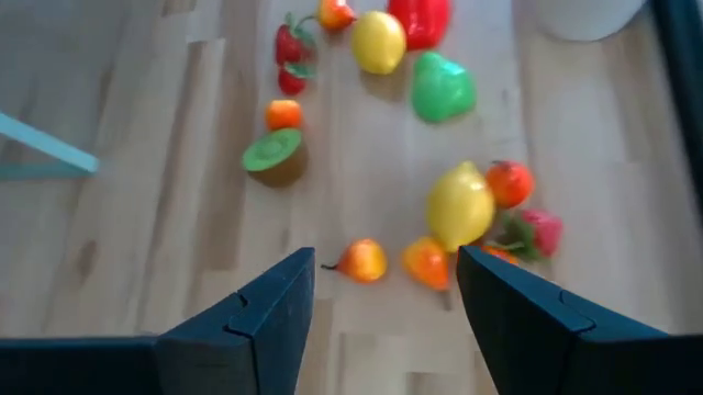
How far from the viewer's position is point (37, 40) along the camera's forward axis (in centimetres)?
42.1

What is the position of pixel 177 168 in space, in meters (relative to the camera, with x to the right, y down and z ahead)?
(-0.165, -0.027, 0.323)

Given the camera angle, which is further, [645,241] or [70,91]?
[70,91]

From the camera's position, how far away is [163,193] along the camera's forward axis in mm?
319

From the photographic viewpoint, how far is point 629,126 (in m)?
0.24

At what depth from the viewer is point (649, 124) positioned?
0.24 m

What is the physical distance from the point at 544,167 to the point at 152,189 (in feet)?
1.08

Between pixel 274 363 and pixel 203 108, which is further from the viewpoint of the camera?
pixel 203 108

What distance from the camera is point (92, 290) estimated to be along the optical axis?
1.006ft

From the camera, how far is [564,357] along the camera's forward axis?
0.06 meters

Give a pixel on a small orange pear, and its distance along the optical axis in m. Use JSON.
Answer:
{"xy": [363, 261], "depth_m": 0.235}

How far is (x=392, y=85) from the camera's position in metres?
0.30

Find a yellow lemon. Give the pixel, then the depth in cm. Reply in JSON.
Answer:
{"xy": [459, 205], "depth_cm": 22.2}

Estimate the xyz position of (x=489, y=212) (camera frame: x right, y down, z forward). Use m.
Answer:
(0.082, 0.009, 0.222)

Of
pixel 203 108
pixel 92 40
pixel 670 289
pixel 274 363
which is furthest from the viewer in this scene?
pixel 92 40

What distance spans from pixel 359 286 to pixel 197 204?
160mm

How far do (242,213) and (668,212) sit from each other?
0.992 ft

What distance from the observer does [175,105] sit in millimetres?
344

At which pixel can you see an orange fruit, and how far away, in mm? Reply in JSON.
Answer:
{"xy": [426, 263], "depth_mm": 226}

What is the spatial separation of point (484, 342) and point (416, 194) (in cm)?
18.2
